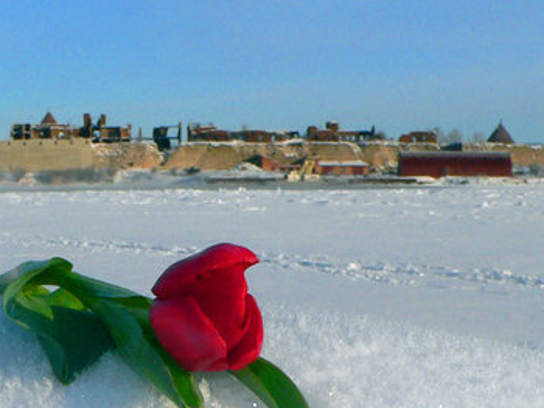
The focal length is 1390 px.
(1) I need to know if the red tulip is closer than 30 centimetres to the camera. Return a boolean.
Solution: False
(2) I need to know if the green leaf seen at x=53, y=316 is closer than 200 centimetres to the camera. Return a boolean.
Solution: True
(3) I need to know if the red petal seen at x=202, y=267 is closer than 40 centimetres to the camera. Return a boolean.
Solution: False
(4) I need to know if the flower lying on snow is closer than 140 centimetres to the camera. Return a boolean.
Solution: True
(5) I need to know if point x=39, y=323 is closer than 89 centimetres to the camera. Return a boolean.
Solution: True
